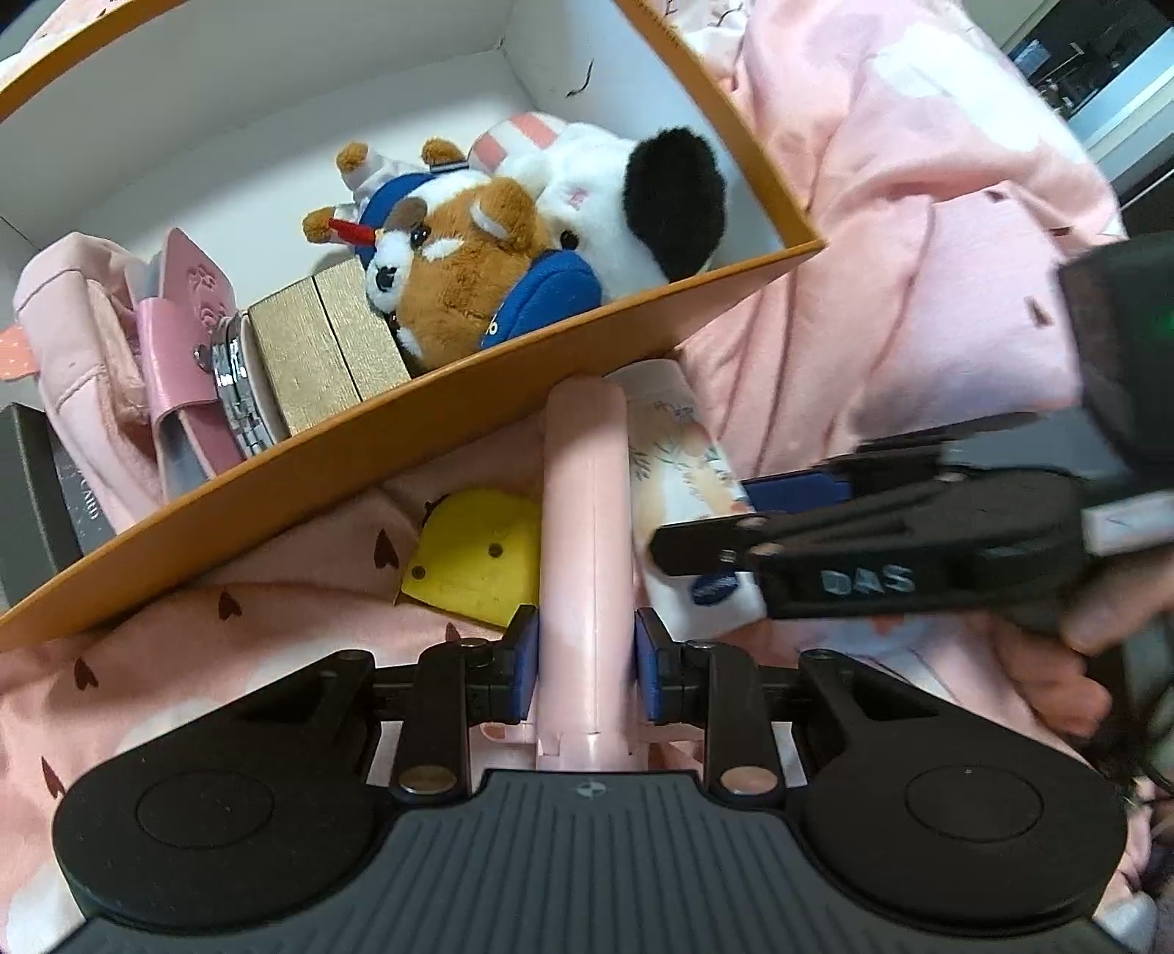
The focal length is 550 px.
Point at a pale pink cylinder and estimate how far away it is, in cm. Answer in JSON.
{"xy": [582, 499], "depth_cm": 15.8}
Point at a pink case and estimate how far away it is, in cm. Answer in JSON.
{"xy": [184, 337], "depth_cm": 13.3}
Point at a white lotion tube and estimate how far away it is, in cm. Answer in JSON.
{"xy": [675, 454], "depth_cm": 21.9}
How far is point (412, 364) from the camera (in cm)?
16.6
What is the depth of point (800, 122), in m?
0.253
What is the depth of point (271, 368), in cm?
15.2
